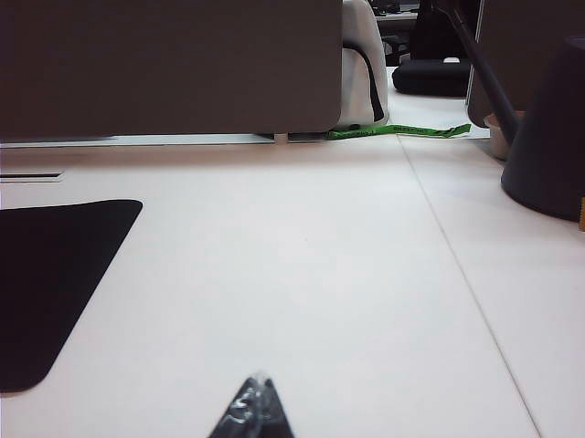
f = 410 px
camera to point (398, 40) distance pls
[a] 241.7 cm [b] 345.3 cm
b
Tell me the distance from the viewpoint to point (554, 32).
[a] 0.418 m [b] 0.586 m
b
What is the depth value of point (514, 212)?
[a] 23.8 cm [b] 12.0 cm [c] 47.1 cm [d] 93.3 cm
c
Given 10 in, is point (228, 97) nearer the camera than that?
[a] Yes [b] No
b
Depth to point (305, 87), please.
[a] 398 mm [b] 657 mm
b
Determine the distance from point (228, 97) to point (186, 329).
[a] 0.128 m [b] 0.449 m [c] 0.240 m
b
